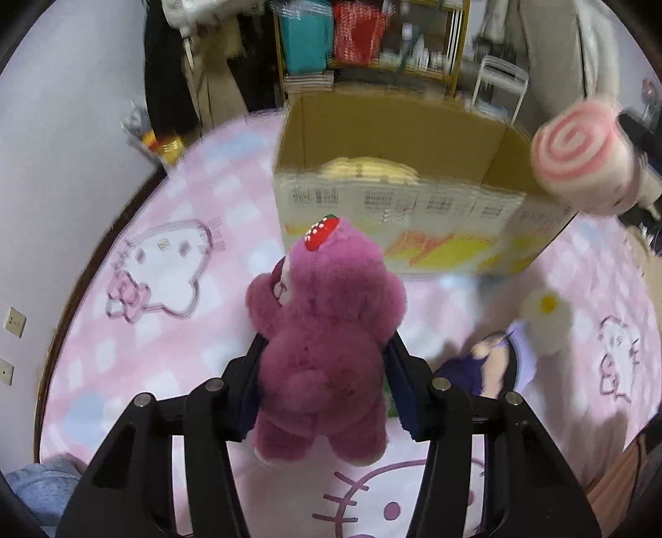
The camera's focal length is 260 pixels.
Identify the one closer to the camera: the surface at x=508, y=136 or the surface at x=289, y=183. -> The surface at x=289, y=183 is in front.
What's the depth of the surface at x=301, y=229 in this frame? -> The depth is 16.3 cm.
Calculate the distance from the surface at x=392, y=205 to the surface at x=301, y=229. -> ~6.0 cm
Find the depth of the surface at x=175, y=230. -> Approximately 26.6 cm.
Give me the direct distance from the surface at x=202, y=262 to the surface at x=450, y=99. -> 106.1 cm
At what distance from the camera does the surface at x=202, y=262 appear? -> Its depth is about 23.4 cm.
